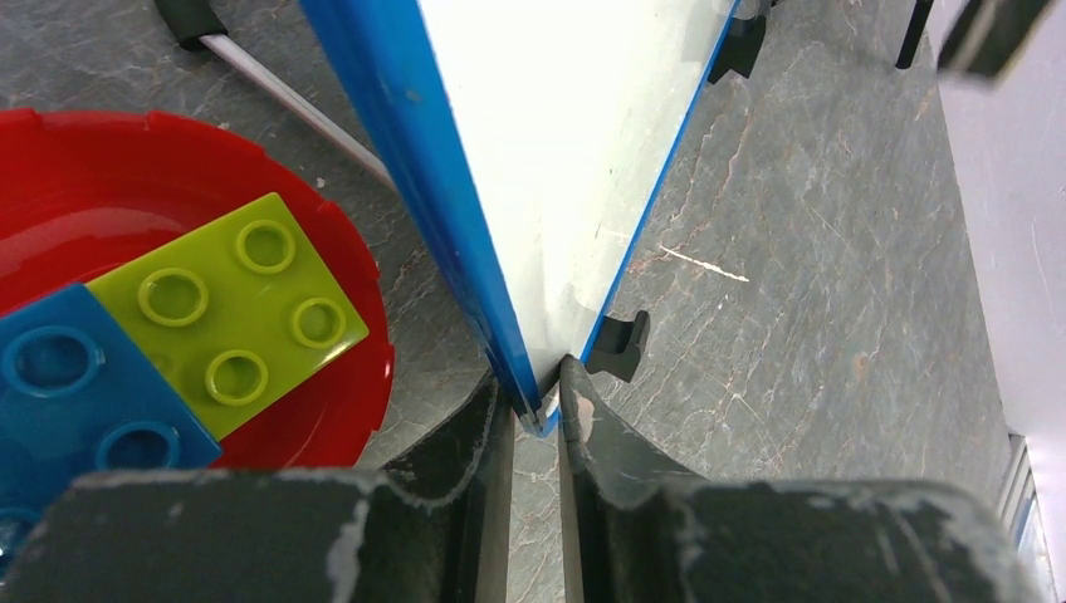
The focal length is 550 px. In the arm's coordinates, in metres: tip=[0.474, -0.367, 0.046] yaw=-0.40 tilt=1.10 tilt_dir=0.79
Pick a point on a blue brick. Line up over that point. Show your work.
Blue brick: at (94, 415)
Spot straight below the gripper: (475, 368)
Gap right in the picture: about -0.092 m
Gap up in the picture: about -0.003 m
Picture right, in the arm's axes = (cos(yaw), sin(yaw)) = (cos(-0.40), sin(-0.40)) = (0.921, -0.389)
Picture up, in the arm's axes = (-sin(yaw), cos(yaw)) = (0.389, 0.921)
Move = gap right * picture right + gap up * picture up = -0.092 * (0.921, -0.389) + (-0.003) * (0.389, 0.921) = (-0.086, 0.033) m
New position = tip + move = (0.474, -0.367) + (-0.086, 0.033) = (0.388, -0.334) m
Length of the move = sqrt((-0.086)^2 + 0.033^2) = 0.092 m
Lined up to begin with (within 0.02 m)? 0.092 >= 0.02, so no
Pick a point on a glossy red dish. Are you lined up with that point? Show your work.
Glossy red dish: at (116, 179)
Spot straight below the gripper: (475, 368)
Gap right in the picture: about -0.094 m
Gap up in the picture: about 0.040 m
Picture right, in the arm's axes = (cos(yaw), sin(yaw)) = (cos(-0.40), sin(-0.40)) = (0.921, -0.389)
Picture up, in the arm's axes = (-sin(yaw), cos(yaw)) = (0.389, 0.921)
Move = gap right * picture right + gap up * picture up = -0.094 * (0.921, -0.389) + 0.040 * (0.389, 0.921) = (-0.071, 0.073) m
New position = tip + move = (0.474, -0.367) + (-0.071, 0.073) = (0.403, -0.294) m
Length of the move = sqrt((-0.071)^2 + 0.073^2) = 0.102 m
Lined up (within 0.02 m)? 0.102 >= 0.02, so no
